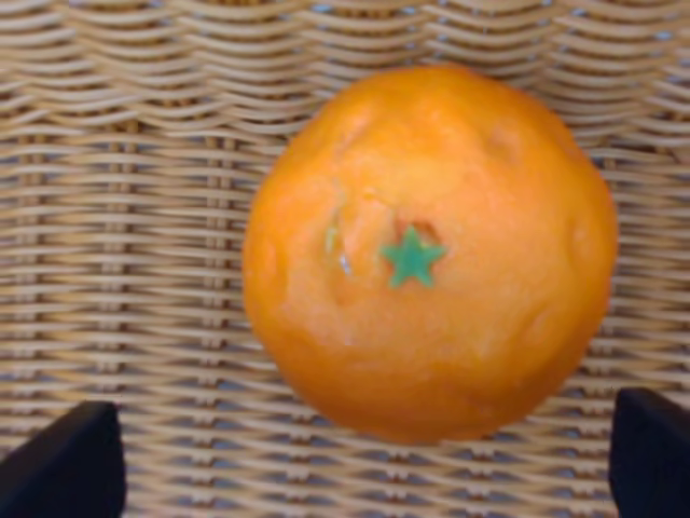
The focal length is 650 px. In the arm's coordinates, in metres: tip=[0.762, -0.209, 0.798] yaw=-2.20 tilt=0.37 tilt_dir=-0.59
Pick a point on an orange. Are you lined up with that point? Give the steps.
Orange: pixel (431, 253)
Spot straight below the gripper: (369, 426)
Error right in the picture ≈ 0.009 m
Error up in the picture ≈ 0.033 m
Picture right, in the arm's axes = (cos(yaw), sin(yaw)) = (cos(-2.20), sin(-2.20)) = (-0.589, -0.808)
Picture up, in the arm's axes = (-sin(yaw), cos(yaw)) = (0.808, -0.589)
Move = error right × picture right + error up × picture up = 0.009 × (-0.589, -0.808) + 0.033 × (0.808, -0.589) = (0.021, -0.027) m
New position = tip + move = (0.762, -0.209) + (0.021, -0.027) = (0.783, -0.236) m
Length of the move = √(0.021² + (-0.027)²) = 0.034 m
Lined up (within 0.02 m)? 0.034 ≥ 0.02, so no
